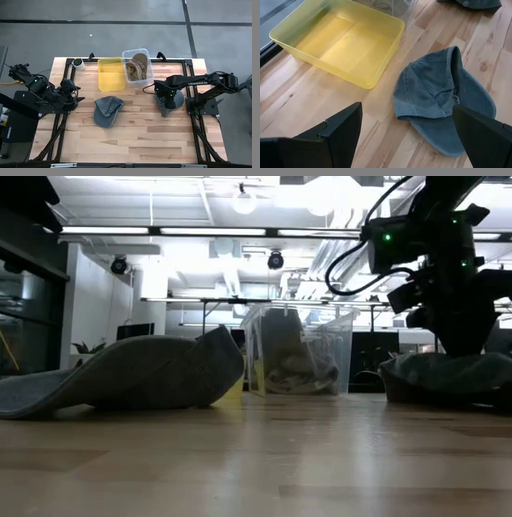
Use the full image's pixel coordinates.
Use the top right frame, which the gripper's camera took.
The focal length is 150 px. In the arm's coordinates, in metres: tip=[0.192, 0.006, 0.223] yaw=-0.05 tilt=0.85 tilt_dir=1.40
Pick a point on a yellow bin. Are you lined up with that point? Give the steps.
Yellow bin: at (342, 42)
Where the gripper would land if lowered straight down: (389, 146)
Gap right in the picture ≈ -0.137 m
Gap up in the picture ≈ 0.262 m
Picture right, in the arm's axes = (cos(yaw), sin(yaw)) = (cos(-0.05), sin(-0.05)) = (0.999, -0.050)
Picture up, in the arm's axes = (-sin(yaw), cos(yaw)) = (0.050, 0.999)
Move = gap right × picture right + gap up × picture up = -0.137 × (0.999, -0.050) + 0.262 × (0.050, 0.999) = (-0.124, 0.269) m
Goal = tip + move = (0.192, 0.006) + (-0.124, 0.269) = (0.068, 0.275) m
Length of the move = √((-0.124)² + 0.269²) = 0.296 m
Lined up (within 0.02 m)? 0.296 ≥ 0.02, so no
